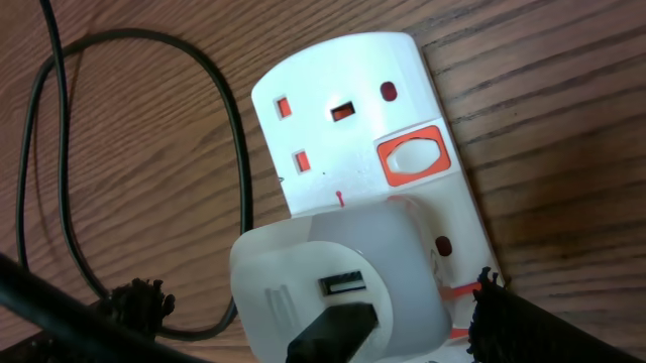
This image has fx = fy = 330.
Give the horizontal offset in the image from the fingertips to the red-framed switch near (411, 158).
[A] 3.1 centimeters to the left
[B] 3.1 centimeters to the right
[B] 3.1 centimeters to the right
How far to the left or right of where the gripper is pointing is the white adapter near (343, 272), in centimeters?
0.6 centimeters to the right
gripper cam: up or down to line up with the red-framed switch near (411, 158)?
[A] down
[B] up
[B] up
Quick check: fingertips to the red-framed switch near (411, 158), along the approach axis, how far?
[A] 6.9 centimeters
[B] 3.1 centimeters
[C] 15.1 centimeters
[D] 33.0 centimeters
[B] 3.1 centimeters
